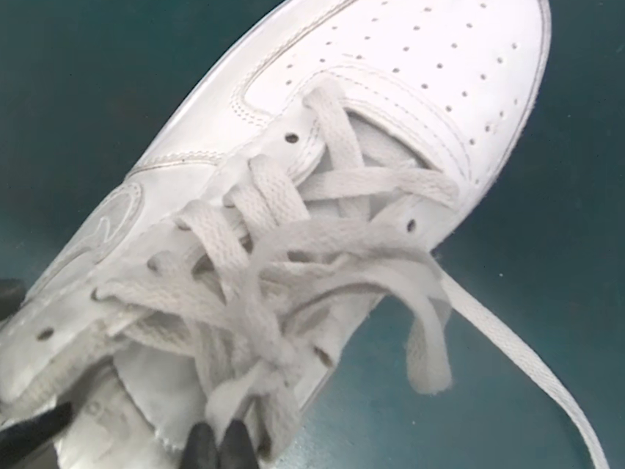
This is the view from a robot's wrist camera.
> The spot at pixel [598, 270] and the spot at pixel [80, 125]: which one is nearer to the camera? Tell me briefly.
It looks like the spot at pixel [80, 125] is nearer.
> distance the spot at pixel [525, 465] and the spot at pixel [367, 158]
Tell me briefly.
Somewhere around 6.0 inches.
> Estimate the real-world distance between the spot at pixel [150, 330] and the spot at pixel [598, 270]. Tell me briefly.
About 7.5 inches apart.
> So how much further back is the spot at pixel [367, 158] than the spot at pixel [328, 288], then? Tell me briefly.
0.9 inches behind.
> If I'm looking through this camera, how far away is the spot at pixel [525, 465]? Tell me briefly.
9.1 inches.
> Guess how far the spot at pixel [94, 332] is from the lens. Tell me briefly.
Approximately 4.1 inches.
> From the camera, how far is the spot at pixel [150, 330]? Tell me briefly.
It's about 4.3 inches away.
> Could you tell me how far apart the spot at pixel [80, 125] and the spot at pixel [94, 332] really are? Tell me briefly.
About 5.0 inches apart.
